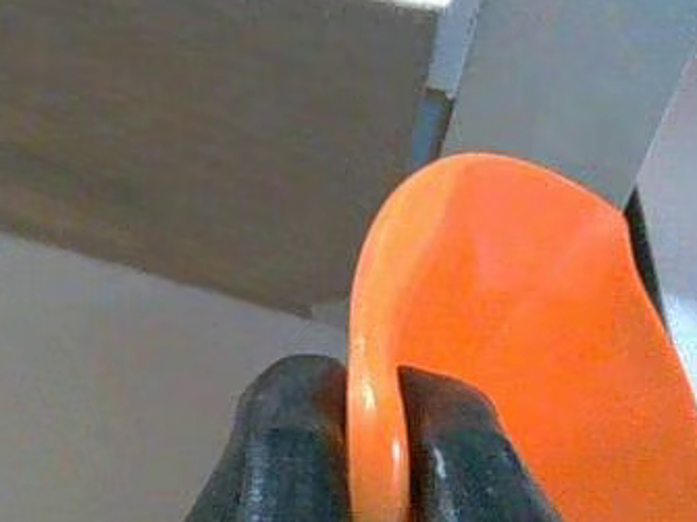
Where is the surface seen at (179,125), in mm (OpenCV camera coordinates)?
(-91, -72, 455)

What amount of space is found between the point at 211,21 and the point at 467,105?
0.13 m

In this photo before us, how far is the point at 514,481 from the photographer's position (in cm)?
7.0

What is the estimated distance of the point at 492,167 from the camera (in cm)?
14.0

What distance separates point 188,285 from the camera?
1.692 ft

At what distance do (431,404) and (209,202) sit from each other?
409 mm

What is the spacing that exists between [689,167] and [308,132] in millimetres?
239

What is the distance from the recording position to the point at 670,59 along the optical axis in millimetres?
400

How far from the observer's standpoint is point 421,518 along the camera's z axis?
0.07m

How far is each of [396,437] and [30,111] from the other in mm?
446

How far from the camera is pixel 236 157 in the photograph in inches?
18.04

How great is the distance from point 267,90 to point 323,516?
0.39 meters

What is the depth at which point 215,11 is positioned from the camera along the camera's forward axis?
0.42 metres

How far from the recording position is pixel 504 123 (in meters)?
0.43

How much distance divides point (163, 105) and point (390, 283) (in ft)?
1.24

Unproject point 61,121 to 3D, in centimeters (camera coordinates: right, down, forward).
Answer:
(-16.1, -7.7, 46.9)

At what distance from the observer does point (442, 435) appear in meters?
0.07

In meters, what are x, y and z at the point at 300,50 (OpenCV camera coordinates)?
(-0.024, -0.102, 0.423)
